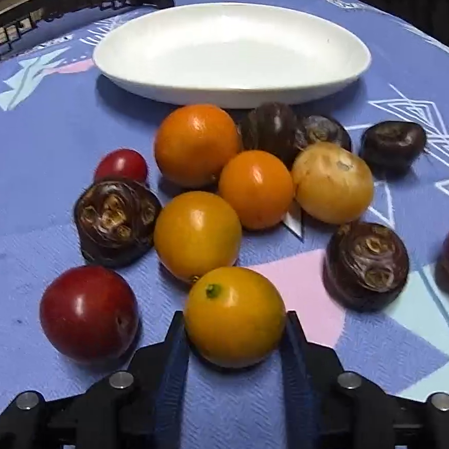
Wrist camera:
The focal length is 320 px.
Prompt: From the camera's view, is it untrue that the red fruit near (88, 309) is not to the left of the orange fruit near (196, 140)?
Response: yes

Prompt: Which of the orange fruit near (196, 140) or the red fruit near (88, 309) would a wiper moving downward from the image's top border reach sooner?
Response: the orange fruit

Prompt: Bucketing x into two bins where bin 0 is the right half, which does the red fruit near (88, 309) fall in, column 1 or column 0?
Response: column 1

